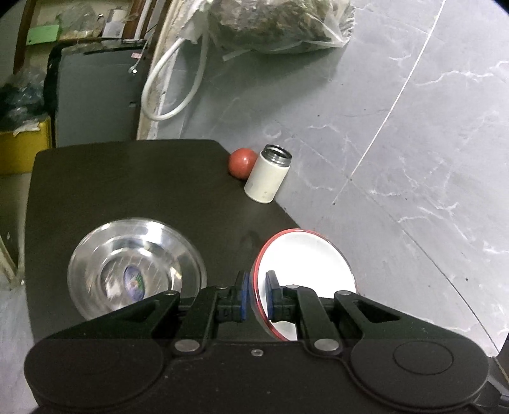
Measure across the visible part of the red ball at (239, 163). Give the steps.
True span ≈ 6.9 cm
Endpoints: (233, 176), (248, 148)
Span in pixels = sqrt((248 - 233)^2 + (176 - 148)^2) = 32 px
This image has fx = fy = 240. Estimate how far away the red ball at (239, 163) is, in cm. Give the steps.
Depth = focal length * true span / span in pixels = 240 * 6.9 / 32 = 51.8 cm
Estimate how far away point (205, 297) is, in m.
0.09
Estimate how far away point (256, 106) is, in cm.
51.3
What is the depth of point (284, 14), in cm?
26.8
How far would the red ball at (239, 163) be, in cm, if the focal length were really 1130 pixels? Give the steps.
Depth = focal length * true span / span in pixels = 1130 * 6.9 / 32 = 243.7 cm
